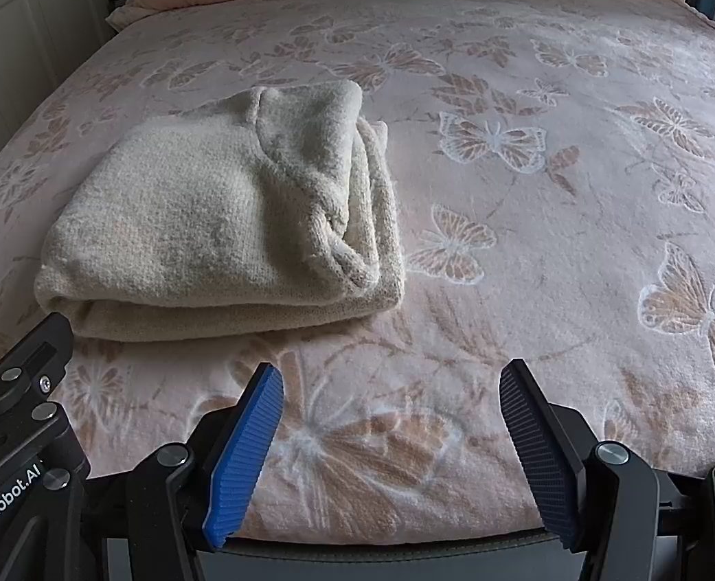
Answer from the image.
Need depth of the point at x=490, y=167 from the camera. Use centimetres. 34.1cm
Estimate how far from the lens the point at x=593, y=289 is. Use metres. 0.255m
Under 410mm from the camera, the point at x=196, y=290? Yep
